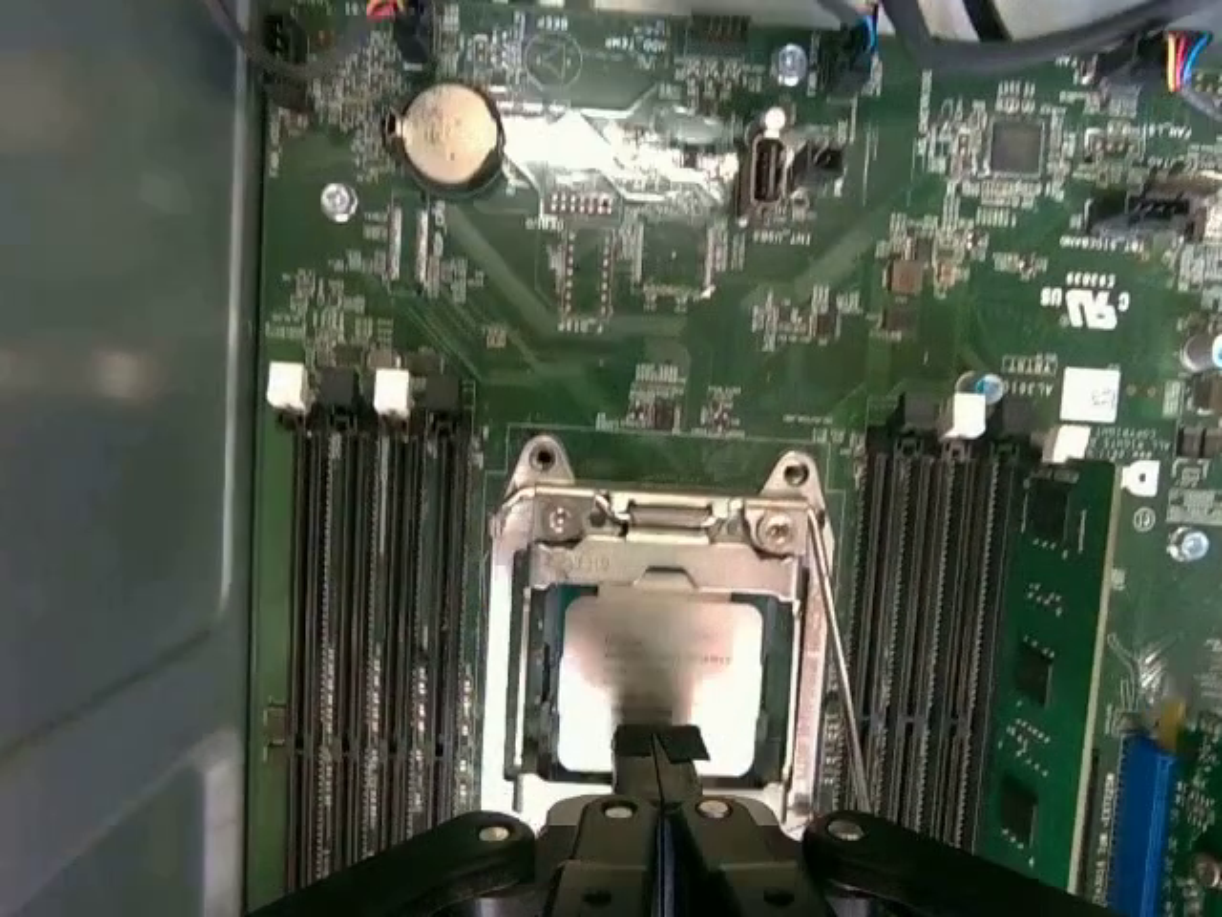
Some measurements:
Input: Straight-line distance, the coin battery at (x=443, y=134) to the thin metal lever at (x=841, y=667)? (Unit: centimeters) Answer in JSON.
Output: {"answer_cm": 14.5}
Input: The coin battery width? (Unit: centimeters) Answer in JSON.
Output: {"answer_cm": 2.2}
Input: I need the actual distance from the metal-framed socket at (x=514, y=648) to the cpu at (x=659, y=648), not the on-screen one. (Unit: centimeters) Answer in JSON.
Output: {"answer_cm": 3.3}
